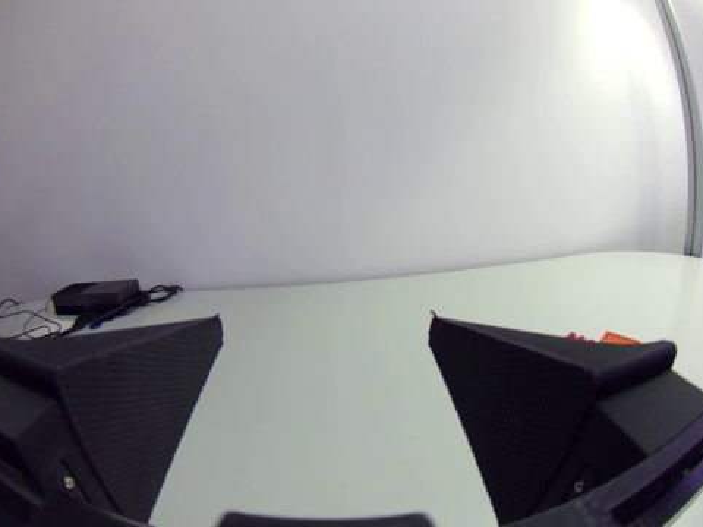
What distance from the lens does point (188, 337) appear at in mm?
77

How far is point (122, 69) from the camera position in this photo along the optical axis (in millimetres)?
613

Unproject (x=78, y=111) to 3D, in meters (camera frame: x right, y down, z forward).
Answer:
(-0.764, -0.415, 0.627)

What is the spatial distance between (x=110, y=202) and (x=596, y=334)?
1102 millimetres

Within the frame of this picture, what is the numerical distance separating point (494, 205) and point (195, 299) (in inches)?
30.08

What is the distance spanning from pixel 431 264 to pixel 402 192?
0.627ft

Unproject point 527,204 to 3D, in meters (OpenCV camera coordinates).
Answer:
(0.471, -0.147, 0.785)

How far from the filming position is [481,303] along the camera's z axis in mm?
589

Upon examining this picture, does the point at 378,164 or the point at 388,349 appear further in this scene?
the point at 378,164

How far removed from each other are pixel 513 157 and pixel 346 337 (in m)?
0.62

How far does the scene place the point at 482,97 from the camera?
709 millimetres

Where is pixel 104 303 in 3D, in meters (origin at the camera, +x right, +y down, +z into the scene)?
(-0.565, 0.106, 0.612)

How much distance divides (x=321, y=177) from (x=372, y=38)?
0.36 metres

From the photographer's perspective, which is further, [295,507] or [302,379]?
[302,379]

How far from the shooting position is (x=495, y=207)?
78.2 centimetres

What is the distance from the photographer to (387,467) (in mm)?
260

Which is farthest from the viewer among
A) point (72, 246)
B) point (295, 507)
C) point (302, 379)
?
point (72, 246)

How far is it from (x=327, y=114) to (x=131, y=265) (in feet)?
2.13

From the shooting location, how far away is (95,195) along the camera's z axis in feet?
2.29

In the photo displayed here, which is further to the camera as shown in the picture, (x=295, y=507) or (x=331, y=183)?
(x=331, y=183)

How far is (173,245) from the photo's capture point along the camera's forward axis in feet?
2.48

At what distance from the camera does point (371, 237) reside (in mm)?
782

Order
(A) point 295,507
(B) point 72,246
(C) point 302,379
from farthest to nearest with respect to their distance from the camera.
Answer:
(B) point 72,246 > (C) point 302,379 > (A) point 295,507
